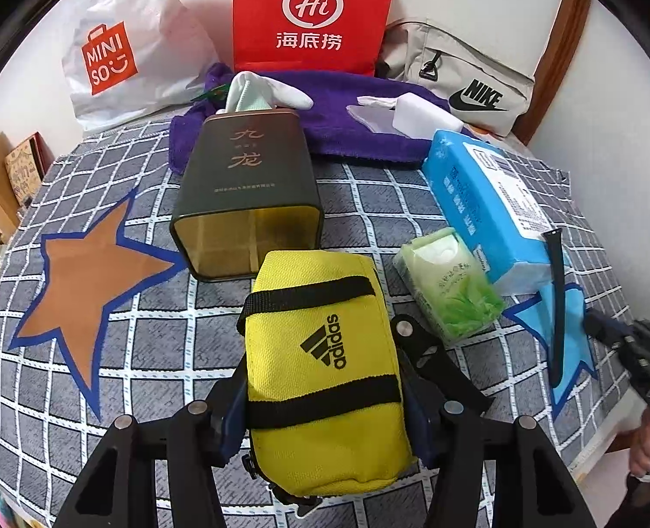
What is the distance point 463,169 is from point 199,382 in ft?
0.798

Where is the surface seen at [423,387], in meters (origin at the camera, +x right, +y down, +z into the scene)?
(0.036, 0.044, 0.083)

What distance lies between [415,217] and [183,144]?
219mm

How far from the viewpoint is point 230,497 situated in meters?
0.091

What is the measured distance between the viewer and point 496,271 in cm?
15.9

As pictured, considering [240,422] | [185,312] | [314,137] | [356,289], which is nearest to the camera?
[240,422]

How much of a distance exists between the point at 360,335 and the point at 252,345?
0.043m

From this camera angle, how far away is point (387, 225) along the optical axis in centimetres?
20.9

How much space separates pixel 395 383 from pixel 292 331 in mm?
44

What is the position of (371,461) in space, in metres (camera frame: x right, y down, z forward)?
(0.016, 0.067, 0.072)

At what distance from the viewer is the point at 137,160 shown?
0.226 meters

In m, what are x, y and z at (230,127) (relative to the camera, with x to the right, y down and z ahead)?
(-0.066, -0.097, 0.162)

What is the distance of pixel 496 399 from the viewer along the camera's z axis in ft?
0.457

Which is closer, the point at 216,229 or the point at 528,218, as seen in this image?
the point at 216,229

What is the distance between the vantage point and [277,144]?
5.96 inches

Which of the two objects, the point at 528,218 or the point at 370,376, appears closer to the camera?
the point at 370,376

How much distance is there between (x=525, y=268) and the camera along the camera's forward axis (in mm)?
147

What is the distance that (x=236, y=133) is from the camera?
0.513 feet

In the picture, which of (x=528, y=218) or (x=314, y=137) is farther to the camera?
(x=314, y=137)

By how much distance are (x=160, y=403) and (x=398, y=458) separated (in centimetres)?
12.5

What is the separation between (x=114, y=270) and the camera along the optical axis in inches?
6.00

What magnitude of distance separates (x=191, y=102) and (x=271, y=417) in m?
0.419

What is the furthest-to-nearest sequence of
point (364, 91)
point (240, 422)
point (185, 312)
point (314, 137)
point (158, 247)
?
point (364, 91)
point (314, 137)
point (158, 247)
point (185, 312)
point (240, 422)
